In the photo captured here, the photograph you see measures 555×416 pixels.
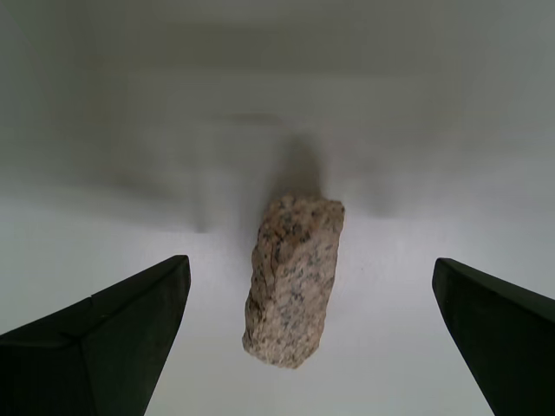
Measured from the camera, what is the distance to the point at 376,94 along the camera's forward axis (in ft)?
0.373

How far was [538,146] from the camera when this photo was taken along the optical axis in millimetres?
126

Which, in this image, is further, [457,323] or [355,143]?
[355,143]

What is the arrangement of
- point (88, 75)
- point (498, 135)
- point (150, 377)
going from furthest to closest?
point (498, 135), point (88, 75), point (150, 377)

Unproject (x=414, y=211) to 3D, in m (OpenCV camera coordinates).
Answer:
(0.049, 0.000, 0.130)

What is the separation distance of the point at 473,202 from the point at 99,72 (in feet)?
0.458

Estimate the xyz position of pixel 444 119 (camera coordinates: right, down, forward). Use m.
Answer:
(0.056, -0.033, 0.119)

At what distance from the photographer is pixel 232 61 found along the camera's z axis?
0.106 meters

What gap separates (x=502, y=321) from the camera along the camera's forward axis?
77 millimetres

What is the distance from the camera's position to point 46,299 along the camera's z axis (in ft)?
0.415

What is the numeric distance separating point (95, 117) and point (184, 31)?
0.039m

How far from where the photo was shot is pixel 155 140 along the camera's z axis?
0.111 meters

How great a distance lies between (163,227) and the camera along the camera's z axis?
122 millimetres

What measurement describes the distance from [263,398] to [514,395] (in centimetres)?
11.1

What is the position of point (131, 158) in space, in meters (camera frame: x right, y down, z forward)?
(-0.052, -0.018, 0.112)

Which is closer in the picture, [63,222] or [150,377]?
[150,377]

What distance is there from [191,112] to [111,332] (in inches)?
2.81

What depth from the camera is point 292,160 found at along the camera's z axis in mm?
118

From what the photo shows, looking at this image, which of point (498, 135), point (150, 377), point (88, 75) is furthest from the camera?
point (498, 135)

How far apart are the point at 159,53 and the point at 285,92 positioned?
0.041 m

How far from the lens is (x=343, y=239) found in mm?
131

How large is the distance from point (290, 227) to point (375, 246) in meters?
0.059
